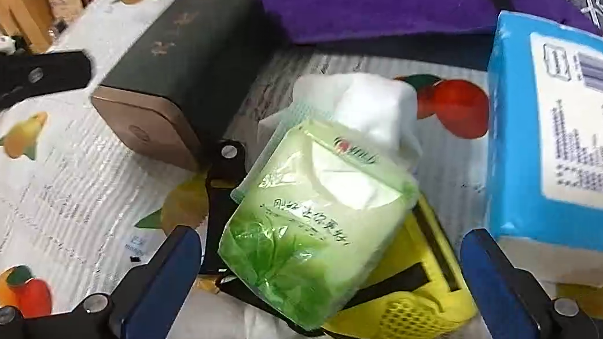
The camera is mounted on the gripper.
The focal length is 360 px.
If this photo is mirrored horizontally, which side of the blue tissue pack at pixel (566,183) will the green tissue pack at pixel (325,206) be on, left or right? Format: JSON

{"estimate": "right"}

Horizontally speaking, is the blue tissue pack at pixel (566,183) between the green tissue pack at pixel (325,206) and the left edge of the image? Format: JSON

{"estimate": "no"}

